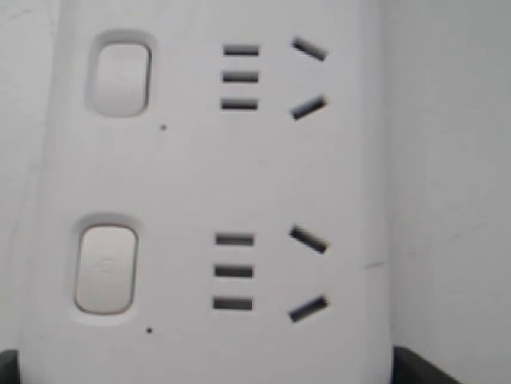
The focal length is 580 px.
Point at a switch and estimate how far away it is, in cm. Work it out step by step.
Pixel: (107, 246)
Edge pixels: (102, 314), (110, 226)
Apparent size = sqrt((110 - 102)^2 + (314 - 226)^2) = 88 px
Actual size: about 1.5 cm
Distance = focal length * actual size / apparent size = 580 * 1.5 / 88 = 9.9 cm
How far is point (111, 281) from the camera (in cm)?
9.8
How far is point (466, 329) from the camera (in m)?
0.139
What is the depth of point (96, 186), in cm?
10.3
